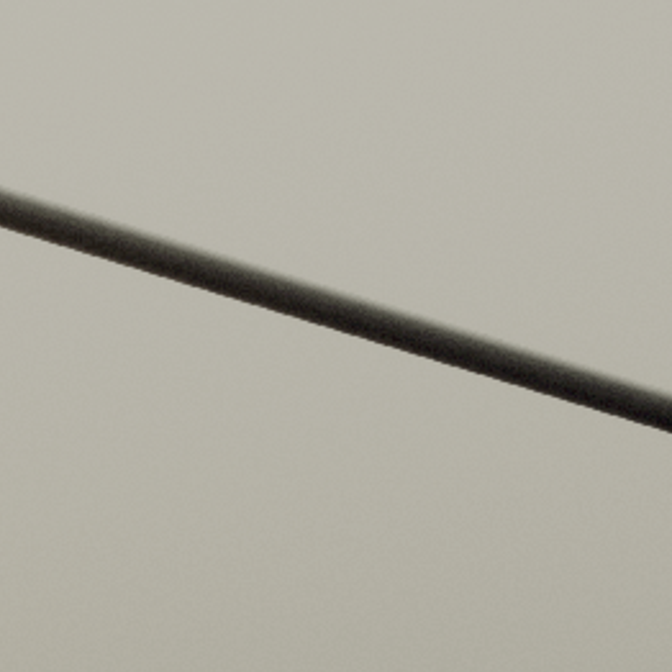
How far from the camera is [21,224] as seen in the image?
4.75ft

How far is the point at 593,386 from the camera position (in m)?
1.62

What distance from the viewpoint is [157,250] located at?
4.87 feet

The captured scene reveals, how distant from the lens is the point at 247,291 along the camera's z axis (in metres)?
1.52

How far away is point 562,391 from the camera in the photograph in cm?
162

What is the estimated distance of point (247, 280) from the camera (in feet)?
4.96

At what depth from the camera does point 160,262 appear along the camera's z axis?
1.49 meters

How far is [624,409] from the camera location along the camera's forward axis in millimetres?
1636

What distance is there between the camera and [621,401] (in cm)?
163
